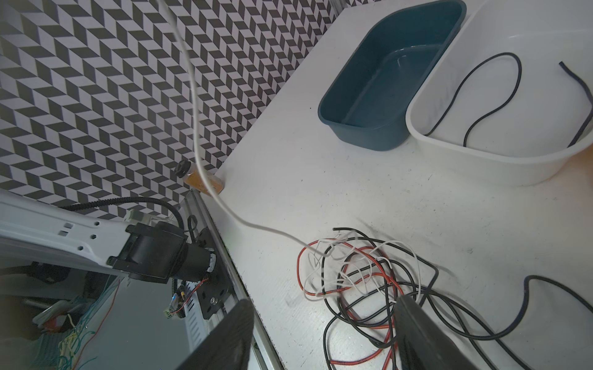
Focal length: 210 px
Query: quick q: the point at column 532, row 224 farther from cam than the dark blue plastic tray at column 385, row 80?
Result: No
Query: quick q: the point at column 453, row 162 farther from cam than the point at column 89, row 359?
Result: No
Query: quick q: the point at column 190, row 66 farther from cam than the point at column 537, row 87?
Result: Yes
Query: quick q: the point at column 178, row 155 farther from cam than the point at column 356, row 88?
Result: Yes
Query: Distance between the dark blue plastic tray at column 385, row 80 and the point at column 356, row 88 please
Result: 2.4 inches
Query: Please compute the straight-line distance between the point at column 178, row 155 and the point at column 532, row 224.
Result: 29.2 inches
